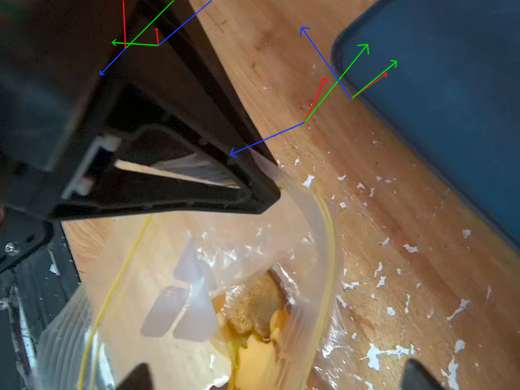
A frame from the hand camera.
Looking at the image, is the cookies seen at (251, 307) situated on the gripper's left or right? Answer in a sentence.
Horizontally, the cookies seen at (251, 307) is offset from the gripper to the left.
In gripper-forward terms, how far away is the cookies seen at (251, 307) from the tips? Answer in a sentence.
For the fingertips to be even with the cookies seen at (251, 307), the arm must advance 5.5 inches.
